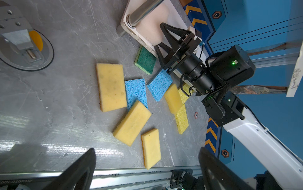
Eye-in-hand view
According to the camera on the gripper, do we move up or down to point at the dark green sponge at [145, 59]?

up

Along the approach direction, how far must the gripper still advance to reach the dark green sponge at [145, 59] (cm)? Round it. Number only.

30

